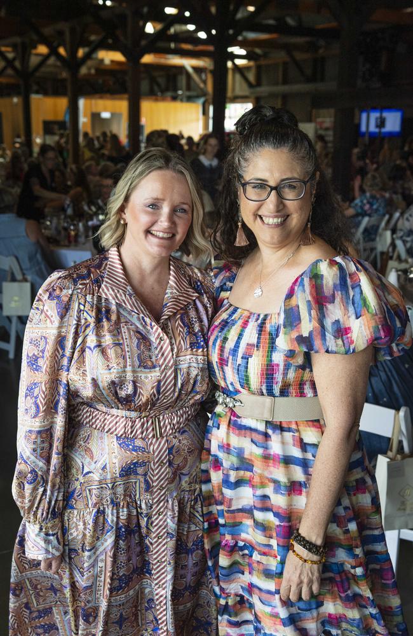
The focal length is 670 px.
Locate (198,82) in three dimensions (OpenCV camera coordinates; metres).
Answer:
(-0.24, -7.09, 20.19)

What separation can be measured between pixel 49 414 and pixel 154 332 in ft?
1.04

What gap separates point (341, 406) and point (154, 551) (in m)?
0.62

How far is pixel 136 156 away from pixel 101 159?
12029 millimetres

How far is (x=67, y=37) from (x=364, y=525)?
45.0 feet

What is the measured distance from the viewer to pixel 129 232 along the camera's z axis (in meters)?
1.71

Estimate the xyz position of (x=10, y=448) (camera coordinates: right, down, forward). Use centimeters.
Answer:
(-111, 73, 378)

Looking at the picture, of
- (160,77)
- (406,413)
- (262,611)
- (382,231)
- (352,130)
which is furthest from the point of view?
(160,77)

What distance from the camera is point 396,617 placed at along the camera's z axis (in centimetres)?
167

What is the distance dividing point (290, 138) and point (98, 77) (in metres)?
21.3

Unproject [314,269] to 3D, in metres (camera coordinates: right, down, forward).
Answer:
(0.24, -0.11, 1.46)

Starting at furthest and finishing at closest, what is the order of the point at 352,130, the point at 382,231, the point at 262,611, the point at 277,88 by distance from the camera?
the point at 277,88 → the point at 352,130 → the point at 382,231 → the point at 262,611

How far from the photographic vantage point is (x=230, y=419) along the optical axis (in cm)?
164

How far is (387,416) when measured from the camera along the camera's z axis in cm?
227

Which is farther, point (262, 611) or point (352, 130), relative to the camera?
point (352, 130)

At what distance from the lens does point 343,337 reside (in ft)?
4.62

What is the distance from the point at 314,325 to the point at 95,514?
2.33 ft

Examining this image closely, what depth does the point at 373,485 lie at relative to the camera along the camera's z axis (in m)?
1.65

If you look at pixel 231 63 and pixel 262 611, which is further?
pixel 231 63

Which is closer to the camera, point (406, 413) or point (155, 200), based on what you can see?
point (155, 200)

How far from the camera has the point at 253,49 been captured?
717 inches

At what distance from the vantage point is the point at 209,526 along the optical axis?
1.73 metres

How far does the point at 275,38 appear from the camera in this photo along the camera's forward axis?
15.5 metres
